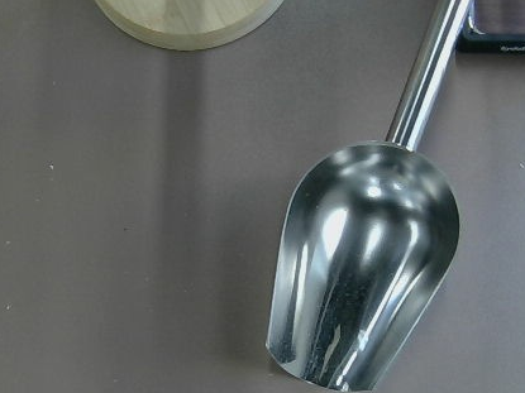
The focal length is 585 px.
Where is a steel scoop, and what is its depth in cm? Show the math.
Location: (362, 271)
Edge pixels: (334, 153), (458, 215)
Span in pixels = sqrt((458 - 334)^2 + (215 - 153)^2) = 139 px
Physical span: about 7.7 cm
Distance from the camera = focal length * physical span / span in pixels = 585 * 7.7 / 139 = 32.4 cm
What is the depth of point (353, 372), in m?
0.34
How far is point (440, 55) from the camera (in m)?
0.32
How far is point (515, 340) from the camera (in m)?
0.36
